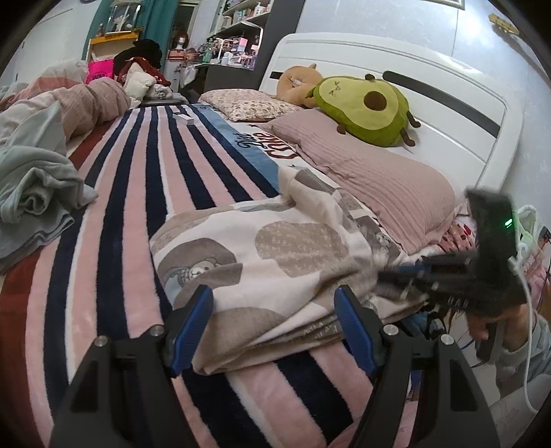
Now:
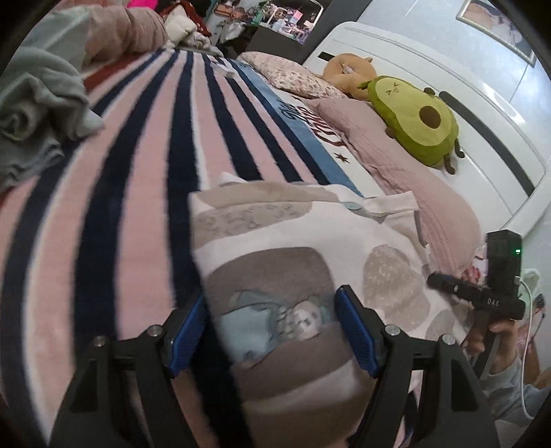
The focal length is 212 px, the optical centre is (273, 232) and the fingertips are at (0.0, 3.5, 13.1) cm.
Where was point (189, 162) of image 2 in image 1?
[162, 207]
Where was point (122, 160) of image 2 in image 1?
[115, 216]
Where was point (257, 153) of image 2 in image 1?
[212, 187]
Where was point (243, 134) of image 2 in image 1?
[201, 175]
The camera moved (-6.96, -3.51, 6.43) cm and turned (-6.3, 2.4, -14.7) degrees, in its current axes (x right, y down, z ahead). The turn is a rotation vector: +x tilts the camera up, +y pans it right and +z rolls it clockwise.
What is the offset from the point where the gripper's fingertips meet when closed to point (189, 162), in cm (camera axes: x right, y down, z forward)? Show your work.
Match in image 1: (162, 207)
Lens distortion: too large to triangulate
Estimated depth ≈ 19.6 cm
Right of the camera ≈ -8.6 cm
Down from the camera ≈ -7.2 cm
From the fingertips = (right, down, depth) − fingertips = (-8.6, -7.2, 19.6) − (0.0, 3.5, 13.1) = (-8.6, -10.7, 6.5) cm
Between the fingers? no
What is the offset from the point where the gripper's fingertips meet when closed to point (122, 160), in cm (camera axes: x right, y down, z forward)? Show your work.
Match in image 1: (115, 216)
Lens distortion: too large to triangulate
Estimated depth ≈ 15.5 cm
Right of the camera ≈ -14.4 cm
Down from the camera ≈ -6.8 cm
From the fingertips = (right, down, depth) − fingertips = (-14.4, -6.8, 15.5) − (0.0, 3.5, 13.1) = (-14.4, -10.3, 2.4) cm
Between the fingers? no
